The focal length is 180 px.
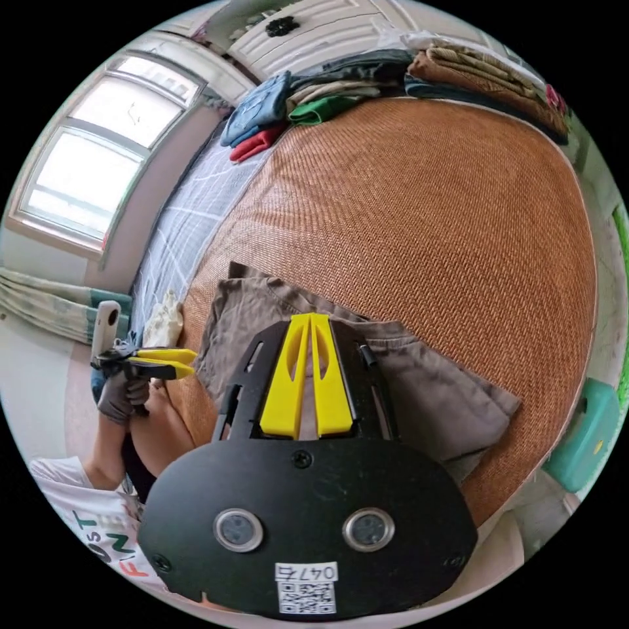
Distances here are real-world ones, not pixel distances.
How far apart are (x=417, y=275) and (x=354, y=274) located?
6.2 centimetres

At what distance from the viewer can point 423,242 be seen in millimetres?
155

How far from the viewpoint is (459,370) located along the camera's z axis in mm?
114

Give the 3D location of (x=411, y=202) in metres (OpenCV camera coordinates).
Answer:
(0.108, -0.132, 0.169)

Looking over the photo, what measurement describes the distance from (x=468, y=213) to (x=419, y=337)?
14.5 cm

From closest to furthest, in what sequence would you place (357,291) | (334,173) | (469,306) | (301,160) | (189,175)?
(469,306) < (357,291) < (334,173) < (301,160) < (189,175)

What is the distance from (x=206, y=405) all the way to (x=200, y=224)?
53.7 cm

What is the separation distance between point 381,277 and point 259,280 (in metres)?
0.163

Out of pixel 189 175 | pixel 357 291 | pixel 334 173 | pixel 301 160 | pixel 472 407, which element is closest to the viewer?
pixel 472 407

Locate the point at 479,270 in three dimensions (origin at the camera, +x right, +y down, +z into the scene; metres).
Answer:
(0.146, -0.043, 0.124)

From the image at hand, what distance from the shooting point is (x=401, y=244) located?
166mm

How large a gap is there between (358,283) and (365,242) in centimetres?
5.0

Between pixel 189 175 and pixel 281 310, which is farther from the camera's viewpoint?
pixel 189 175

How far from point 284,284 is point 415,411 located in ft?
0.631

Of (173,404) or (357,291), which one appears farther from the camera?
(173,404)

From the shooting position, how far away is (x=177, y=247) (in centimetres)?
55.3

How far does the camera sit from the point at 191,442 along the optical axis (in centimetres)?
28.3

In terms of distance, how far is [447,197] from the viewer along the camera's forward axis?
148mm

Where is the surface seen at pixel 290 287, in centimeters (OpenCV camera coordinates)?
(-3.1, -3.5, 21.3)

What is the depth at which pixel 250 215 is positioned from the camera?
1.059 ft

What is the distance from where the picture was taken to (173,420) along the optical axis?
302 millimetres

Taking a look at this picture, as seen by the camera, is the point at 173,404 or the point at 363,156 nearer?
the point at 363,156

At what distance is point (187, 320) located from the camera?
1.188ft
